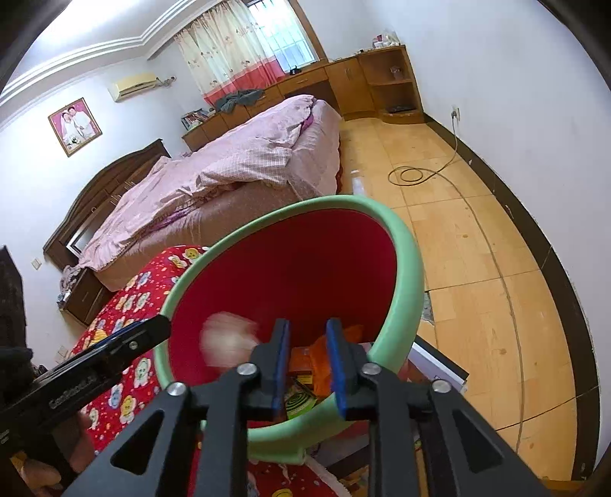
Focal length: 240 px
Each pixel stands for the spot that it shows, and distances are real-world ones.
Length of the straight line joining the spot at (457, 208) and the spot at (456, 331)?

24.1 inches

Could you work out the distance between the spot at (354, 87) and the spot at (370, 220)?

Roughly 107.4 inches.

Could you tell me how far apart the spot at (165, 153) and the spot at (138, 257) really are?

~90.1 inches

